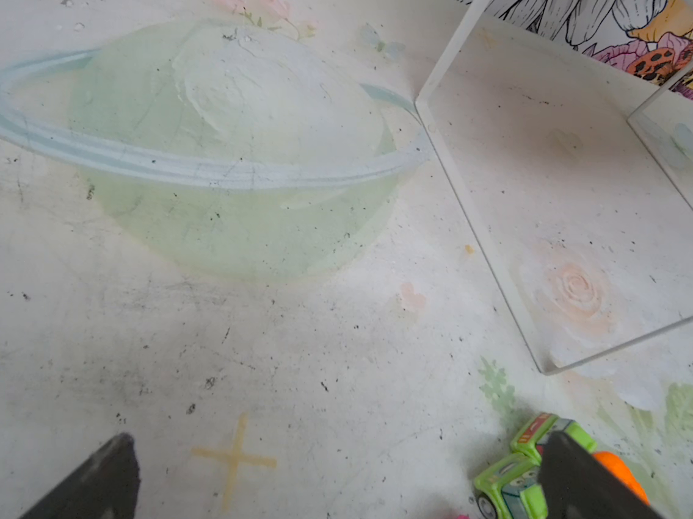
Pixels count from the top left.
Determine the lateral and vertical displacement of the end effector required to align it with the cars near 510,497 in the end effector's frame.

Right 71 mm, down 83 mm.

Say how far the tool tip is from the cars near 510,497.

Approximately 118 mm.

